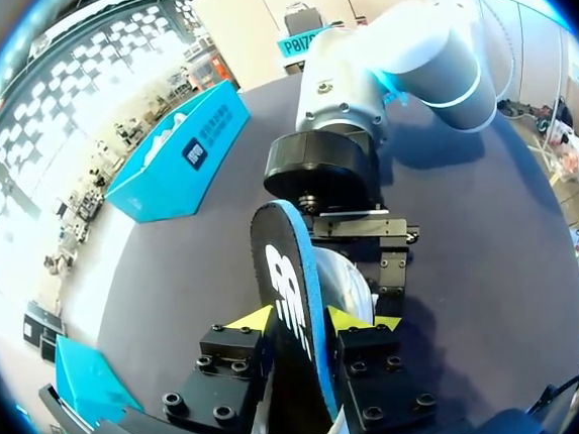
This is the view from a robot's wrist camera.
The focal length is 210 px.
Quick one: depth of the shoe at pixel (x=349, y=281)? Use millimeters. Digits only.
123
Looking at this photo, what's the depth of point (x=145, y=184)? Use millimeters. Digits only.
330
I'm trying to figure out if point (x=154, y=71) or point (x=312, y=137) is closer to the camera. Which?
point (x=312, y=137)
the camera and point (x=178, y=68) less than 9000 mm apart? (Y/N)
Y
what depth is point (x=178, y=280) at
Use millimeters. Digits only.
317
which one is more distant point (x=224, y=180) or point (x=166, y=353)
point (x=224, y=180)
